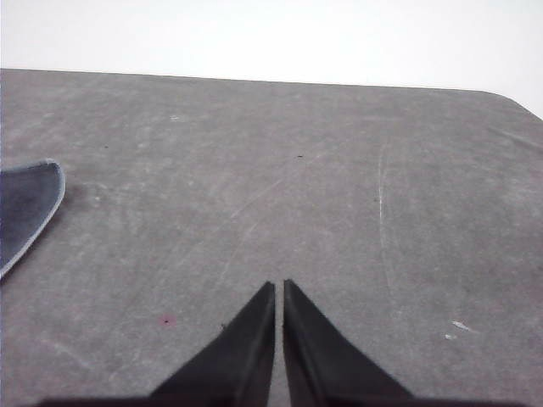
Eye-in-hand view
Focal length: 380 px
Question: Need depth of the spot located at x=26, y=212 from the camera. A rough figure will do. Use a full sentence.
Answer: The spot located at x=26, y=212 lies at roughly 34 centimeters from the camera.

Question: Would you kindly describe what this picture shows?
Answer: A dark gripper reaches in from the bottom over a worn, grey-brown surface with scuffs and small marks, with part of a blue-grey object at the left edge and a pale background at the top.

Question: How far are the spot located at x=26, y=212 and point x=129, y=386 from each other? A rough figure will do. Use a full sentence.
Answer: The straight-line distance between the spot located at x=26, y=212 and point x=129, y=386 is 21 centimeters.

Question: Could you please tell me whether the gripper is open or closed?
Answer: Closed, or very nearly closed

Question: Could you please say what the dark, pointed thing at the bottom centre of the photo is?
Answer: The gripper's two fingers

